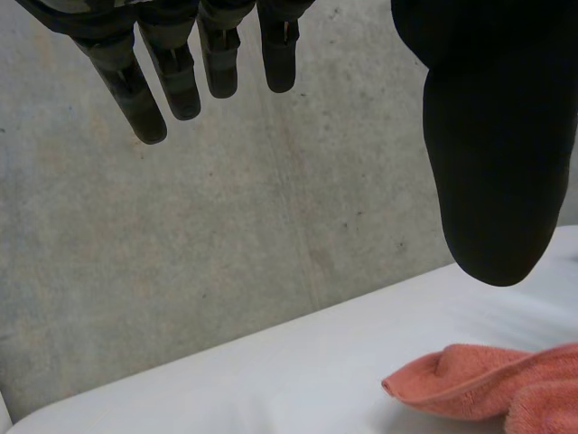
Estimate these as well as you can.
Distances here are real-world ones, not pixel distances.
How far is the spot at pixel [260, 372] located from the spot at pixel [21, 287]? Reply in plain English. The 3D distance between the spot at pixel [260, 372] and the spot at pixel [21, 287] comes to 433 mm.
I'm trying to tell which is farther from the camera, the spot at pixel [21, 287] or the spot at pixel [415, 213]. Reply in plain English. Of the spot at pixel [21, 287] and the spot at pixel [415, 213], the one with the larger depth is the spot at pixel [415, 213].
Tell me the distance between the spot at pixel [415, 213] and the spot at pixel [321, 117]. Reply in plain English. The direct distance between the spot at pixel [415, 213] and the spot at pixel [321, 117] works out to 289 mm.
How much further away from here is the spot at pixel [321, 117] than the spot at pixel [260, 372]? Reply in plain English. Taking the spot at pixel [260, 372] as the reference, the spot at pixel [321, 117] is farther away by 173 mm.
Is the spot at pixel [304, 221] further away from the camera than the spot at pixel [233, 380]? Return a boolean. True
